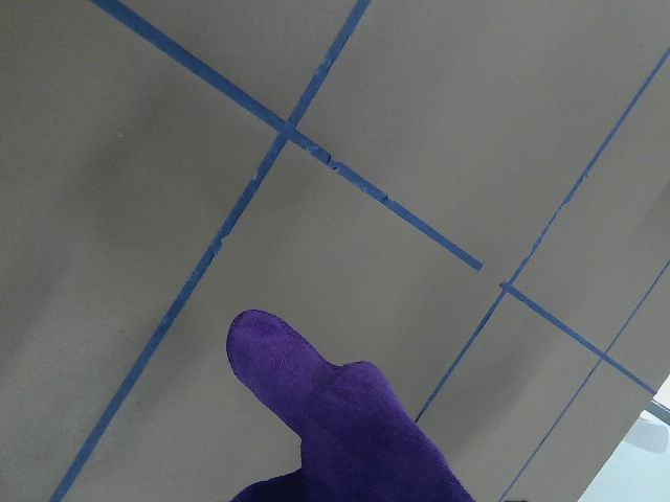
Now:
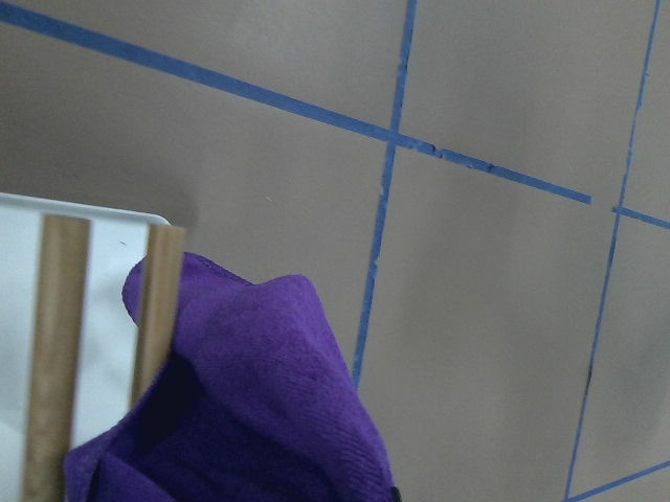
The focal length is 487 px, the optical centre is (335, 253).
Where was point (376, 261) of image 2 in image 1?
[222, 239]
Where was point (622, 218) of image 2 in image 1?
[507, 295]
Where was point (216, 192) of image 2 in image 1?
[62, 108]
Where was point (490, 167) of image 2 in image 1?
[384, 198]
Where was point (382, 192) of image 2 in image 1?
[255, 177]
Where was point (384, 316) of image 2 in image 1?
[215, 293]
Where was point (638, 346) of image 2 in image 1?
[476, 413]
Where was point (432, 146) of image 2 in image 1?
[328, 155]
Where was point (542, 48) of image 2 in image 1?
[486, 109]
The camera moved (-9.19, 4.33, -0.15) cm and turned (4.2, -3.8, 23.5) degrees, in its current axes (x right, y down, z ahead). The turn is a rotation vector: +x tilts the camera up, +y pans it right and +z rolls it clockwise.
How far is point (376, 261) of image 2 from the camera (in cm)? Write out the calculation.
Match in image 1: (222, 239)
Lens distortion: small
Corrected for the turn = (222, 239) rotated by (-4.2, 3.8, -23.5) degrees = (265, 313)
Shift in x = 265 - 376 = -111 px
Pixels from centre = 265 - 335 = -70 px
Depth = (focal length × move right - pixels from centre × move ahead) / shift = (487 × (-9.19) - (-70) × (-0.15)) / (-111) = (-4475.53 - 10.5) / (-111) = -4486.03 / (-111) = 40.4 cm
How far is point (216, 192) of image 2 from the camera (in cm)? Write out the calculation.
Match in image 1: (62, 108)
Lens distortion: small
Corrected for the turn = (62, 108) rotated by (-4.2, 3.8, -23.5) degrees = (79, 258)
Shift in x = 79 - 216 = -137 px
Pixels from centre = 79 - 335 = -256 px
Depth = (focal length × move right - pixels from centre × move ahead) / shift = (487 × (-9.19) - (-256) × (-0.15)) / (-137) = (-4475.53 - 38.4) / (-137) = -4513.93 / (-137) = 32.9 cm
